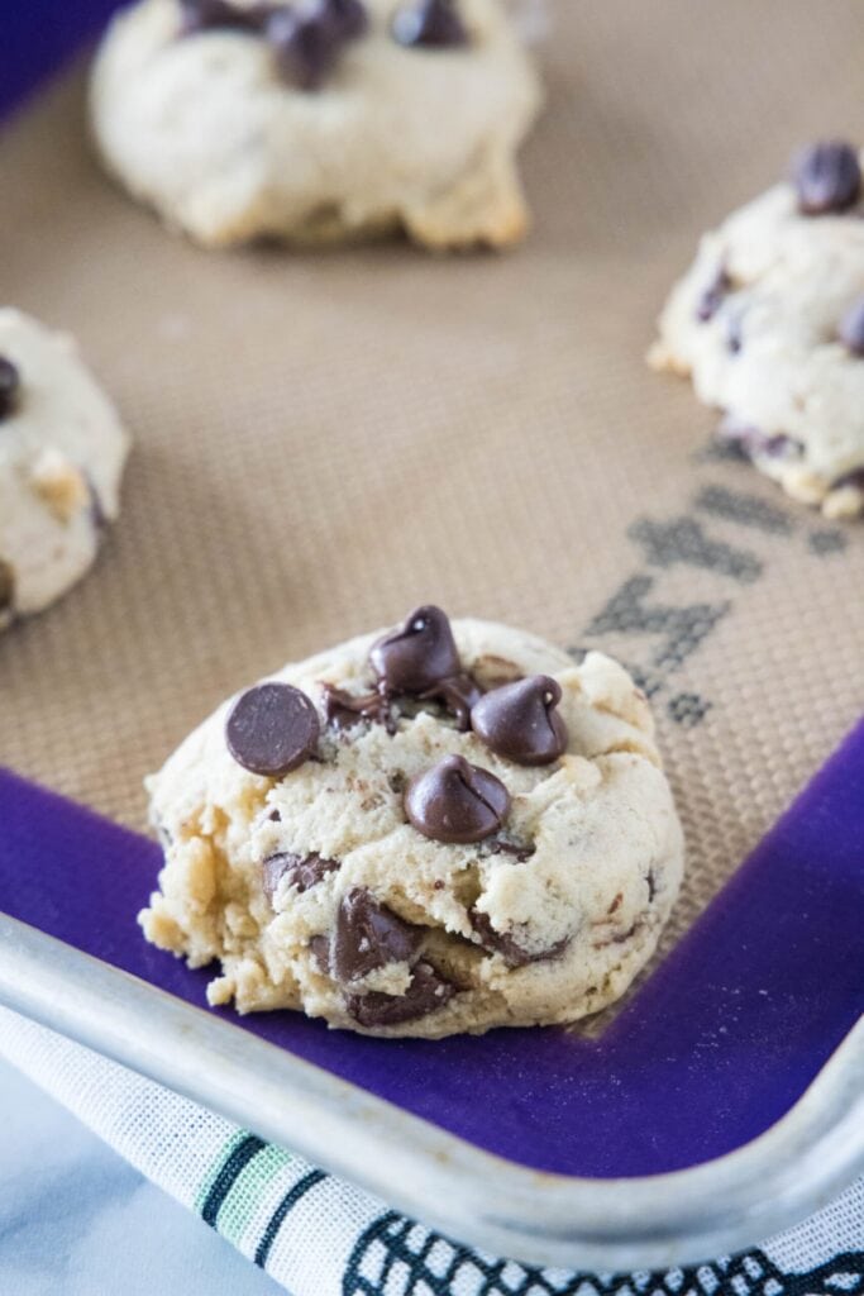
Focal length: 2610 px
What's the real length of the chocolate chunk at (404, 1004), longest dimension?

Somewhere around 1.2 cm.

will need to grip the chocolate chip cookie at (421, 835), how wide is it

6.0 cm

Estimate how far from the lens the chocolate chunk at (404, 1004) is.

Around 29.9 cm.

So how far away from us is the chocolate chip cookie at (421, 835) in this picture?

That's 30.0 cm.

